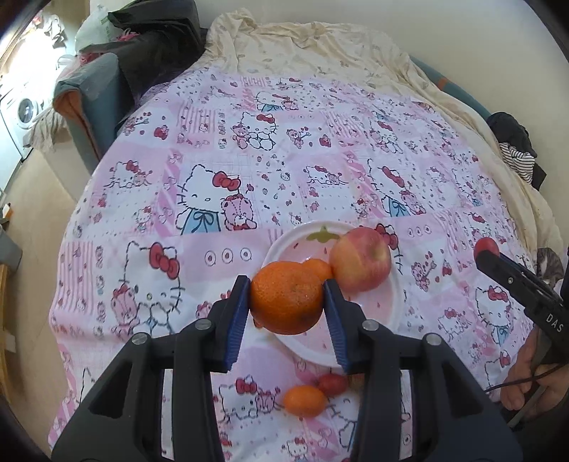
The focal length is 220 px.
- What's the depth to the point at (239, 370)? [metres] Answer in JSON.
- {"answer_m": 0.191}
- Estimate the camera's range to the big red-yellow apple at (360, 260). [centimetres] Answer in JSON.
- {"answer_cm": 23.6}
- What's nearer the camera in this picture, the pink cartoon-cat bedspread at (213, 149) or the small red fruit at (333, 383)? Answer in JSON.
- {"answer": "small red fruit"}
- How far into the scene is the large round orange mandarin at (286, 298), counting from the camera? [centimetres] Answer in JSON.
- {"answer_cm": 10.2}
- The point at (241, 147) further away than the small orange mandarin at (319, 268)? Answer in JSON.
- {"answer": true}
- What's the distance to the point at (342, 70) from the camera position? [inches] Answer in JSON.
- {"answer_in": 32.2}
